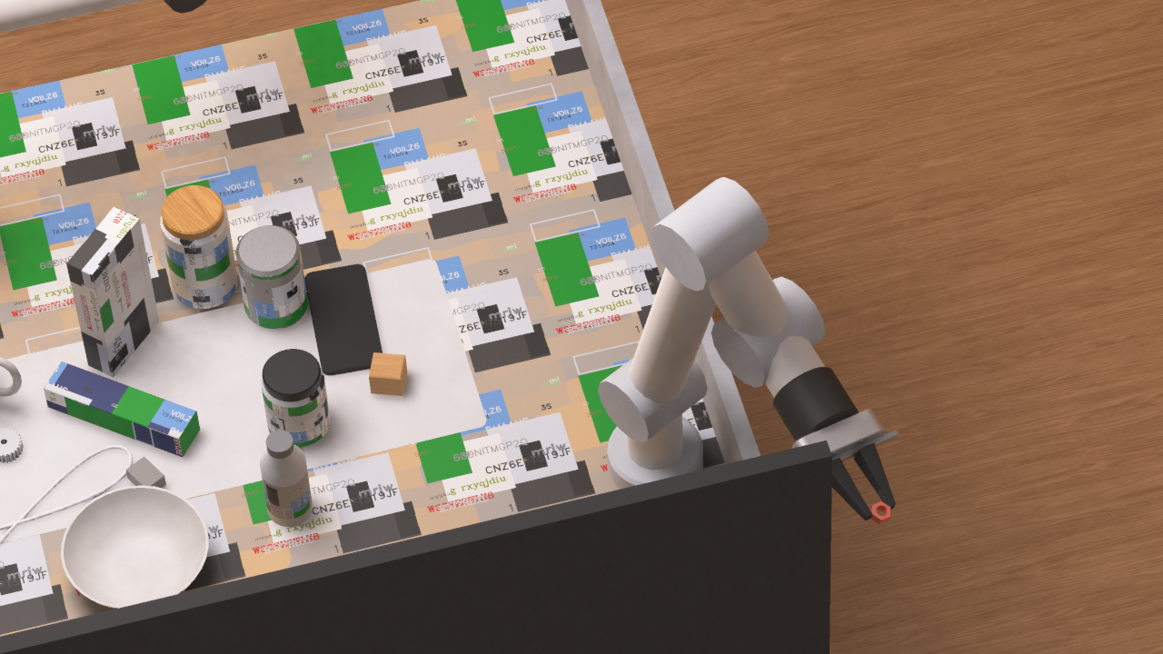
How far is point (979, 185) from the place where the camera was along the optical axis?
20.072ft

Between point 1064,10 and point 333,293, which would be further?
point 1064,10

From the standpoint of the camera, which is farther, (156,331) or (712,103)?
(712,103)

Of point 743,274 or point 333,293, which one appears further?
point 333,293

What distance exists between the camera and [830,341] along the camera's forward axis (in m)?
5.967

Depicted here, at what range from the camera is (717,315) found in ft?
19.687

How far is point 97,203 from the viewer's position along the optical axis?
5.268 m

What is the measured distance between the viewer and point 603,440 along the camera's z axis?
16.517 feet

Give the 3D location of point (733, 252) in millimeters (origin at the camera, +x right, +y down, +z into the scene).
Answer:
(156, -77, 4521)

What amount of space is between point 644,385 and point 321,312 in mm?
499

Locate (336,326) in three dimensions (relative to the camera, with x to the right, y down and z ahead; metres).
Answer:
(-0.285, -0.001, 5.135)

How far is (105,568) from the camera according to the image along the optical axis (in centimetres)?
495.0

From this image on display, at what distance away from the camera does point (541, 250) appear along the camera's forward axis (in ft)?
17.064

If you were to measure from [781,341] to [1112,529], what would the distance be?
1.233 metres

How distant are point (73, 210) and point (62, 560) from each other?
21.11 inches

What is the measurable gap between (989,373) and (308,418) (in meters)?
1.263

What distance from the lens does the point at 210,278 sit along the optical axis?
511.7 cm

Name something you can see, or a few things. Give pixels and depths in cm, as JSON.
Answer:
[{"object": "bowl", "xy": [134, 546], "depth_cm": 496.6}, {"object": "nut", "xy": [884, 509], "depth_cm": 462.3}]
